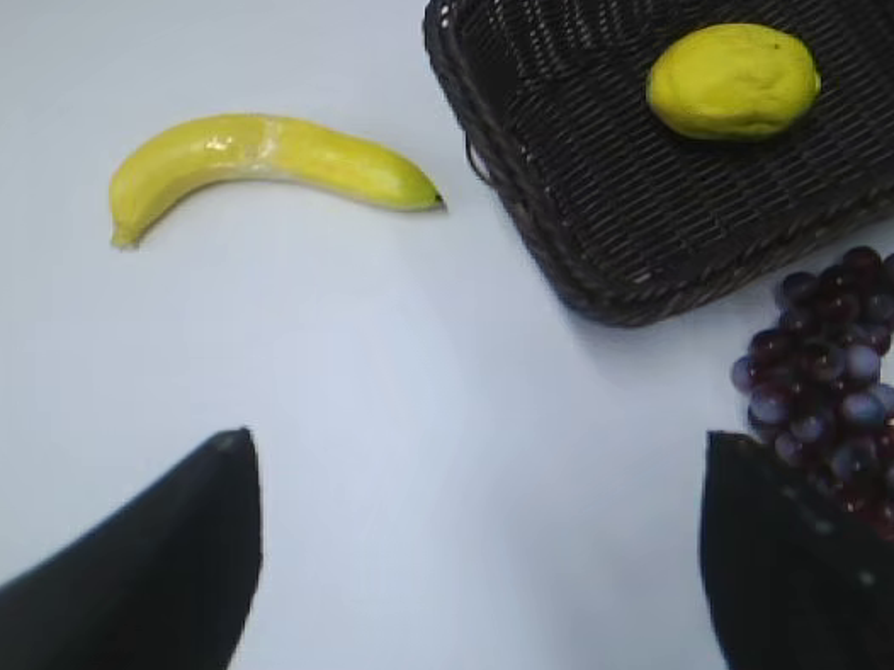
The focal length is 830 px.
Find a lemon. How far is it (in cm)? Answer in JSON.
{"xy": [735, 82], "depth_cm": 43.2}
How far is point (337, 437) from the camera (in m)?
0.453
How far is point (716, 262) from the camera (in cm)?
36.5
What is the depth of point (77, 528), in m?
0.452
